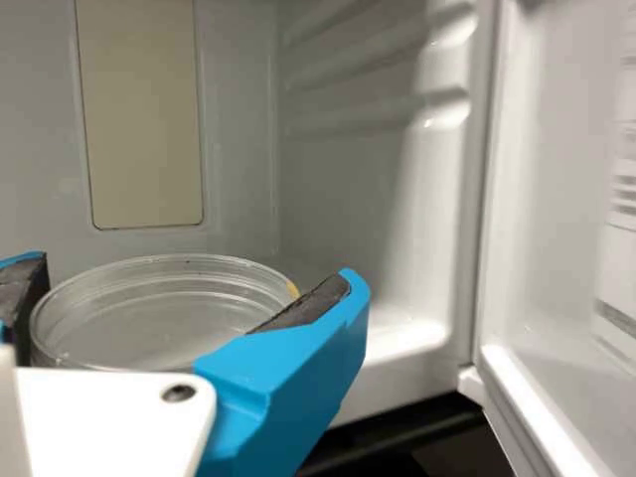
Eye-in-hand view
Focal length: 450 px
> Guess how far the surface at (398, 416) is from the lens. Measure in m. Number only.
0.24
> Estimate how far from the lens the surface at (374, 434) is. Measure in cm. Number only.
23
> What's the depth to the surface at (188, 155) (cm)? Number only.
41
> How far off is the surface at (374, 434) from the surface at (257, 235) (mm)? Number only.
262
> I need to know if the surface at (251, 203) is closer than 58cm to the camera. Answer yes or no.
Yes.
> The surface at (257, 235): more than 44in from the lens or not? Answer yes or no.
No.
